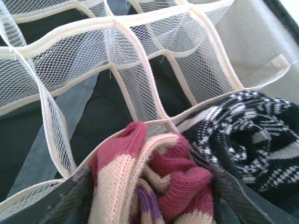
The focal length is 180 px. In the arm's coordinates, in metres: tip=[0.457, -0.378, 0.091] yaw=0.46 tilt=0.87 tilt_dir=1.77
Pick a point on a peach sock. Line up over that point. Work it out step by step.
Peach sock: pixel (163, 177)
Where the gripper would land: (151, 175)
Error right in the picture ≈ 0.002 m
Error up in the picture ≈ -0.001 m
Picture right, in the arm's axes = (cos(yaw), sin(yaw)) = (cos(0.46), sin(0.46)) = (0.896, 0.444)
Picture up, in the arm's axes = (-sin(yaw), cos(yaw)) = (-0.444, 0.896)
Move = error right × picture right + error up × picture up = 0.002 × (0.896, 0.444) + (-0.001) × (-0.444, 0.896) = (0.002, 0.000) m
New position = tip + move = (0.457, -0.378) + (0.002, 0.000) = (0.459, -0.378) m
Length of the move = √(0.002² + 0.000²) = 0.002 m
Lined up before the move (within 0.02 m)? 0.002 < 0.02, so yes
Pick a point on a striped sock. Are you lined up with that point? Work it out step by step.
Striped sock: pixel (248, 135)
Where the gripper would land: (151, 175)
Error right in the picture ≈ 0.076 m
Error up in the picture ≈ 0.027 m
Picture right, in the arm's axes = (cos(yaw), sin(yaw)) = (cos(0.46), sin(0.46)) = (0.896, 0.444)
Picture up, in the arm's axes = (-sin(yaw), cos(yaw)) = (-0.444, 0.896)
Move = error right × picture right + error up × picture up = 0.076 × (0.896, 0.444) + 0.027 × (-0.444, 0.896) = (0.056, 0.058) m
New position = tip + move = (0.457, -0.378) + (0.056, 0.058) = (0.513, -0.320) m
Length of the move = √(0.056² + 0.058²) = 0.081 m
Lined up (within 0.02 m)? 0.081 ≥ 0.02, so no
